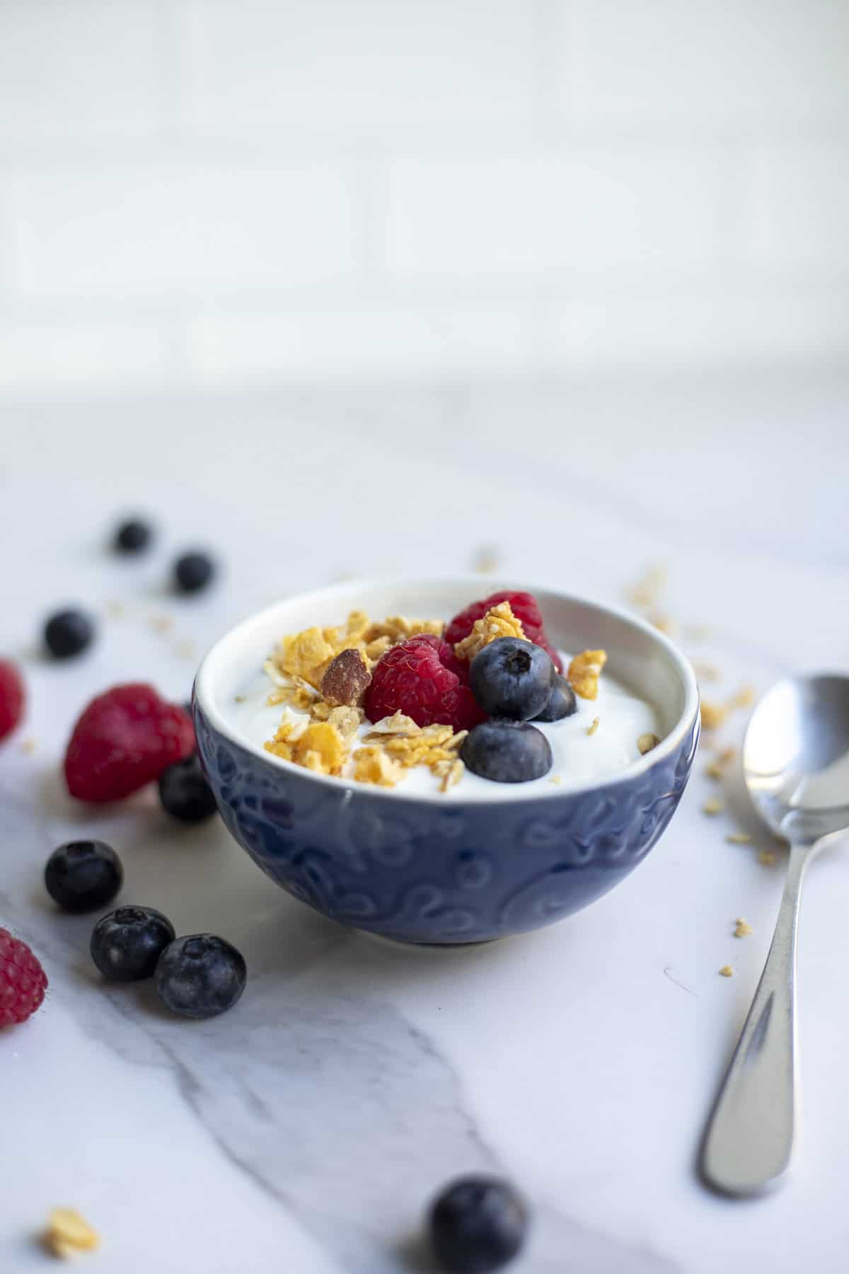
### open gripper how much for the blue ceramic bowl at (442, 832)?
About 3.7 inches.

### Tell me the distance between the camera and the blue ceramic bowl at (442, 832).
About 14.8 inches.

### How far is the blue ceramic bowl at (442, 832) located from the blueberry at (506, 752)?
About 1.0 inches.

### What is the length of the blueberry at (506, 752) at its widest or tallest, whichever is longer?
About 0.7 inches.

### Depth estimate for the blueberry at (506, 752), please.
About 15.5 inches.

